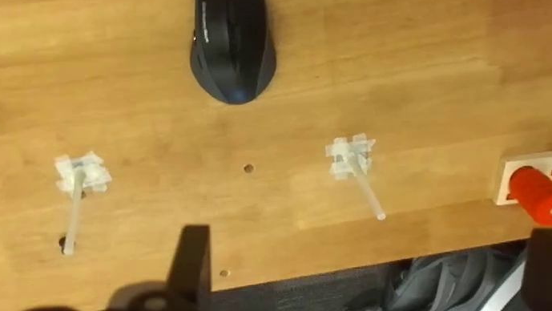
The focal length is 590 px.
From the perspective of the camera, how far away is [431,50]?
1.746 feet

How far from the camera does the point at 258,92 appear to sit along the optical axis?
1.629 feet

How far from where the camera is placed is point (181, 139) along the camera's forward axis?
0.535 meters

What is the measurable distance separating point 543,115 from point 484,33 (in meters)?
0.119

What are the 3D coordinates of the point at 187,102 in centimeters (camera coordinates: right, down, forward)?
(-7.8, -4.7, 51.7)

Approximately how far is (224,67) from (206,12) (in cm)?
4.4

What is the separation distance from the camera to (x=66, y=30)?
46.7cm

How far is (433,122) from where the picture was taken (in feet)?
1.873

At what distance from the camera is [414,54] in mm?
531

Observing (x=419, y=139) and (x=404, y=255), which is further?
(x=404, y=255)

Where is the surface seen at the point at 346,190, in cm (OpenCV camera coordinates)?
(7.1, 3.6, 59.7)

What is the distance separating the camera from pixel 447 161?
0.599m

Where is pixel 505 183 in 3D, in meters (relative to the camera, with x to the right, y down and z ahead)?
(0.237, 0.029, 0.616)

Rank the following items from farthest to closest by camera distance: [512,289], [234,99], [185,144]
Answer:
[512,289], [185,144], [234,99]

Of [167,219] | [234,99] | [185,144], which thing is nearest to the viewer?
[234,99]

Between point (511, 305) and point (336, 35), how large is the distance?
918 millimetres

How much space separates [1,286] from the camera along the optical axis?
1.920ft

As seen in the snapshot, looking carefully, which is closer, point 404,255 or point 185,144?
point 185,144

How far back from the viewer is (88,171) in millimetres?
534

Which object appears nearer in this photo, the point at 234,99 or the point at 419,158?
the point at 234,99

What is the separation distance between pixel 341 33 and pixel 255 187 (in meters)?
0.169

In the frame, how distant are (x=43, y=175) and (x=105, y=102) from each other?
9.5 centimetres

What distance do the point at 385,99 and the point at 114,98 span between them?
244 millimetres
